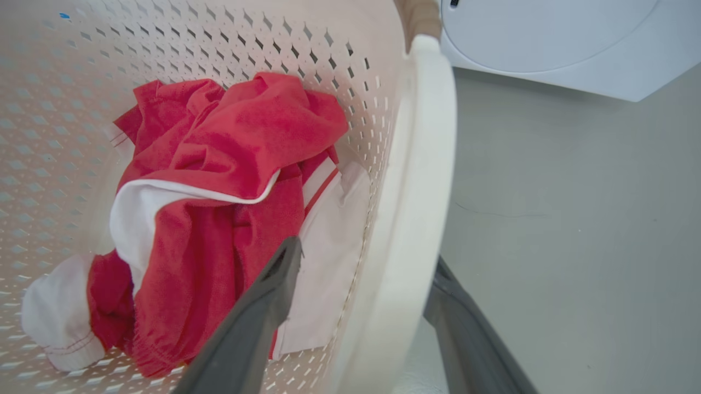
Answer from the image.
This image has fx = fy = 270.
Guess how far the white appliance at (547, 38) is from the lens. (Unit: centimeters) 15.4cm
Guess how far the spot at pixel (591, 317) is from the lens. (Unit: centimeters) 17.8cm
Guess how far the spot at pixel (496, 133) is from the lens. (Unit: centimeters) 20.8cm
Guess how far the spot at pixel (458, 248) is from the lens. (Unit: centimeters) 19.7cm
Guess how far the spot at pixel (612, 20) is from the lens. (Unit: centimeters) 13.1cm
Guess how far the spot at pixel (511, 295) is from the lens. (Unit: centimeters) 18.7cm
